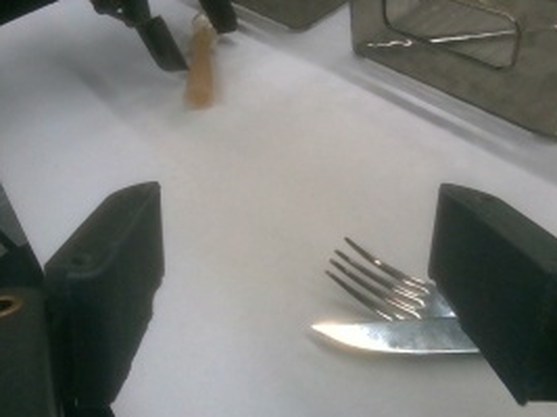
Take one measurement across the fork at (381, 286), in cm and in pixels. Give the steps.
Real span ≈ 5.2 cm
Edge pixels: (330, 259), (439, 316)
Span in the image = sqrt((439 - 330)^2 + (316 - 259)^2) = 123 px
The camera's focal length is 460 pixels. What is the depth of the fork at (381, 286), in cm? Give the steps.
Depth = focal length * real span / span in the image = 460 * 5.2 / 123 = 19.4 cm
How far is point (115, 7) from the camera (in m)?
0.289
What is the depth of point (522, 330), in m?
0.073
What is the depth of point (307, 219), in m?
0.232
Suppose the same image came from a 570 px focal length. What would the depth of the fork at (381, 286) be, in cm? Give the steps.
Depth = focal length * real span / span in the image = 570 * 5.2 / 123 = 24.1 cm
